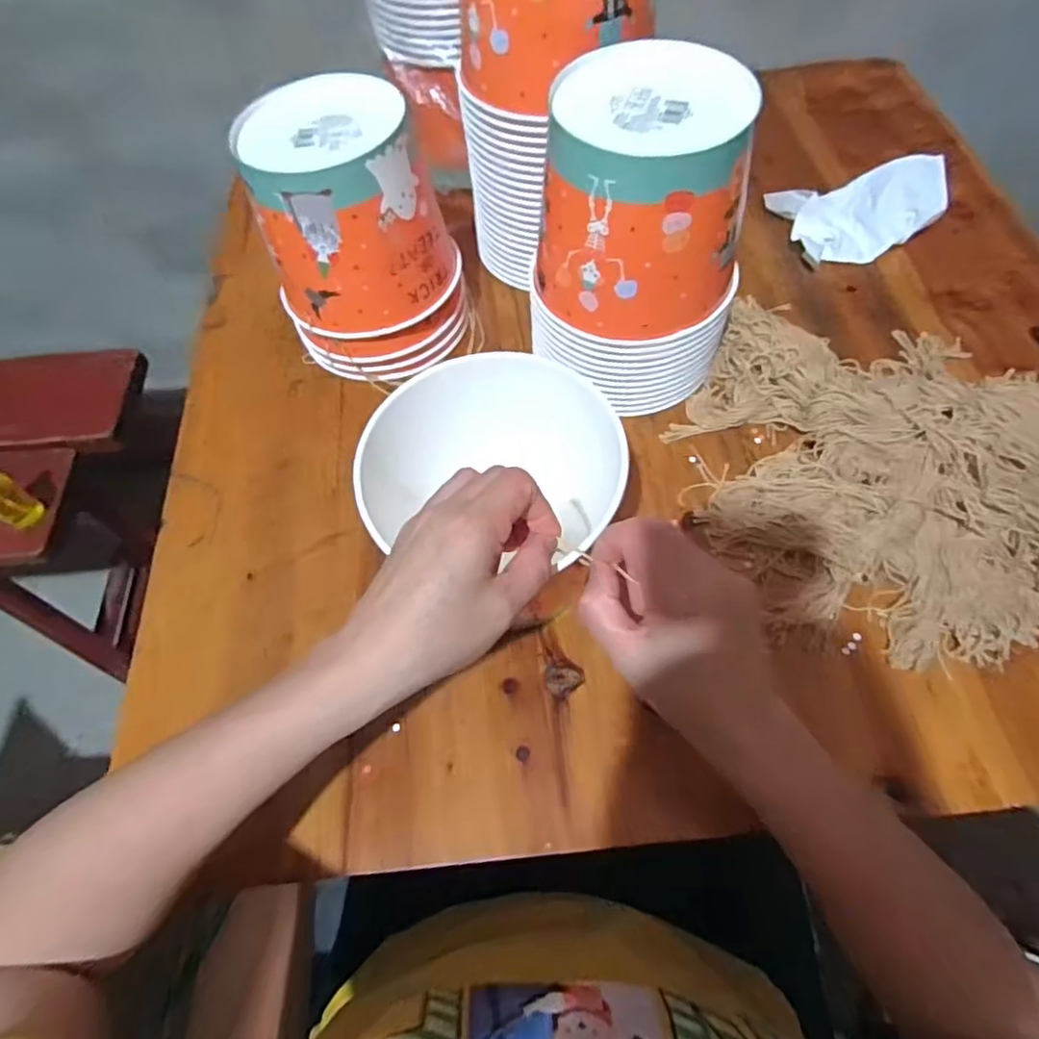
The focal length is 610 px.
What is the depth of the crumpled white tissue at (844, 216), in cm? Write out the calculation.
Edges: (764, 207), (945, 158)
Physical size ≈ 18.9 cm
Size in pixels = sqrt((945 - 764)^2 + (207 - 158)^2) = 188 px
Distance = focal length * physical size / size in pixels = 610 * 18.9 / 188 = 61.3 cm
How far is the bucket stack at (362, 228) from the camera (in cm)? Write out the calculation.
Edges: (304, 77), (407, 380)
Physical size ≈ 27.6 cm
Size in pixels = sqrt((407 - 304)^2 + (380 - 77)^2) = 320 px
Distance = focal length * physical size / size in pixels = 610 * 27.6 / 320 = 52.6 cm
